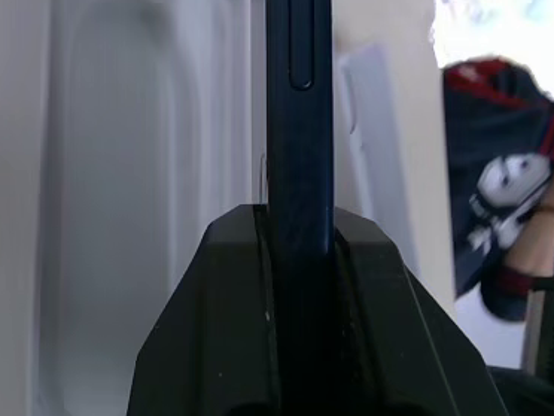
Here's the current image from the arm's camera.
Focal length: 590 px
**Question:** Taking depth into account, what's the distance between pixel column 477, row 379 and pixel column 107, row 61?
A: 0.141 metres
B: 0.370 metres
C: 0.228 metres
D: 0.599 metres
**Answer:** A

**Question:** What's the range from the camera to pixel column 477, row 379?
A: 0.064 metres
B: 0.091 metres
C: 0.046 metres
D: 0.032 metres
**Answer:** A

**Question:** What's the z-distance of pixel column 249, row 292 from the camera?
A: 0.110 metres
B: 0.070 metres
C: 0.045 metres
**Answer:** B

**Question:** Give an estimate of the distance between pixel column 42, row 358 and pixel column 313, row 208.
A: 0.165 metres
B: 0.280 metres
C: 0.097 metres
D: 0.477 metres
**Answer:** C

